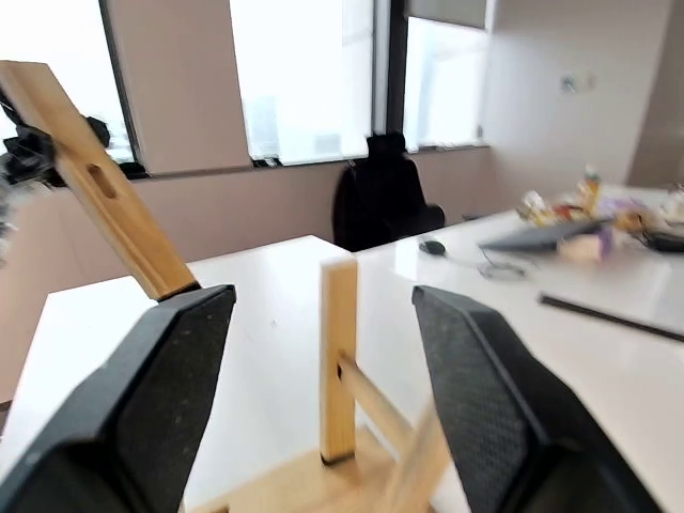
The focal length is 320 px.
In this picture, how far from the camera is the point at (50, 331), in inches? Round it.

25

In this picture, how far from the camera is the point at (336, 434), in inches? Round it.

12

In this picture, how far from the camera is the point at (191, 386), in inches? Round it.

3

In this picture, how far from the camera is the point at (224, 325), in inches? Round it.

4

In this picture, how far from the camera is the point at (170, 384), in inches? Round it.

3

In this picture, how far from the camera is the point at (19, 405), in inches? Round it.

18

